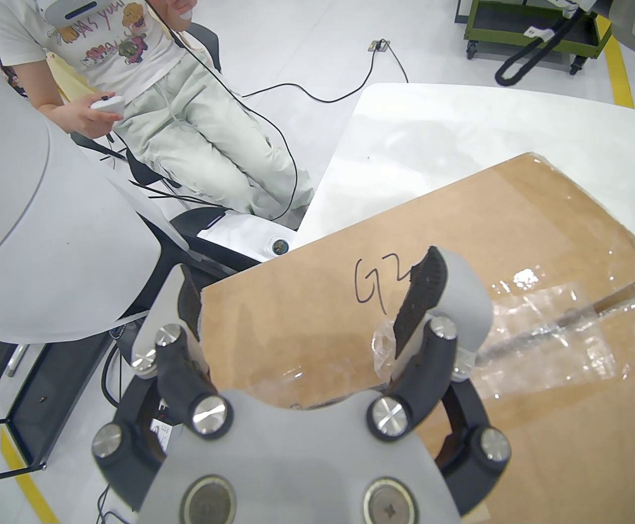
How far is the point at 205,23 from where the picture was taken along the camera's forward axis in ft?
7.239

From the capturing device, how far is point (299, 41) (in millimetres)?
1633

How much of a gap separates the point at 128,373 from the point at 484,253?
1.373m

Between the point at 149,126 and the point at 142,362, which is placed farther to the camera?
the point at 149,126

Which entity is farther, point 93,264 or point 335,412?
point 93,264

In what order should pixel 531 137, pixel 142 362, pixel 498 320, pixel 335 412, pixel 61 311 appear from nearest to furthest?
pixel 335 412, pixel 142 362, pixel 498 320, pixel 61 311, pixel 531 137

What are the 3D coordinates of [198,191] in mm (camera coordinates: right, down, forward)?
(-332, -198, 721)

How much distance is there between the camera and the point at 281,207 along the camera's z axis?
0.948m

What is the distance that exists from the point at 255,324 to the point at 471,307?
5.86 inches

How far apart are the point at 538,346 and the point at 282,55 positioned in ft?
7.012

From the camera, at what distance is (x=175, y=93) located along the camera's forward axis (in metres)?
0.681

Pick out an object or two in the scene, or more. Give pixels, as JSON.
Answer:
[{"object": "clear tape", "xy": [541, 317]}]

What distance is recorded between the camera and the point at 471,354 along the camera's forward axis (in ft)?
0.246

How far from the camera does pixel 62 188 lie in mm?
202

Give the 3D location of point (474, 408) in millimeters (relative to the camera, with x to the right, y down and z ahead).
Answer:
(53, 47, 68)

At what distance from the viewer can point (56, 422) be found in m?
0.981

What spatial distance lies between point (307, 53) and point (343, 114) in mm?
730

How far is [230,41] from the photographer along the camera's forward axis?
1.899m
